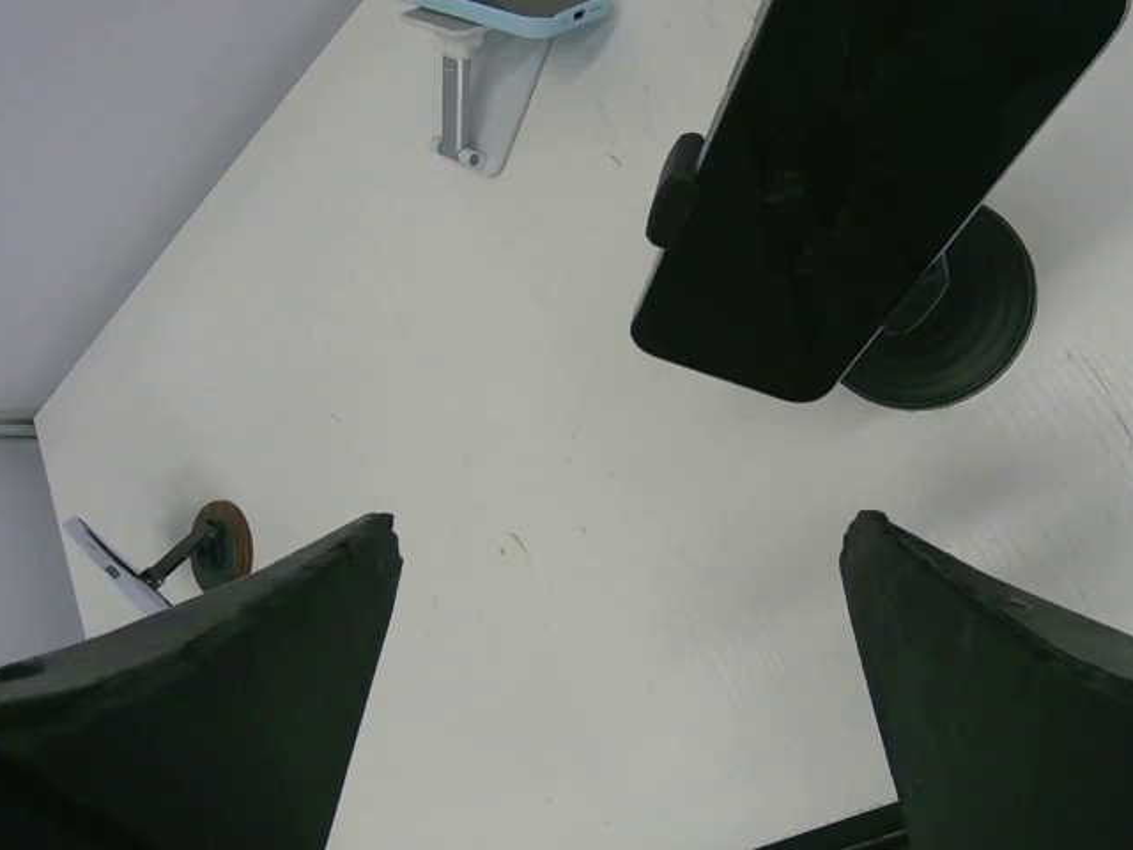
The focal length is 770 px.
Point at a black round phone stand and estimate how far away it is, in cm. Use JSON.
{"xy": [949, 344], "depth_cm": 38.7}
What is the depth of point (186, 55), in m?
0.631
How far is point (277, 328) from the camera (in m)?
0.678
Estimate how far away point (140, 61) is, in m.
0.620
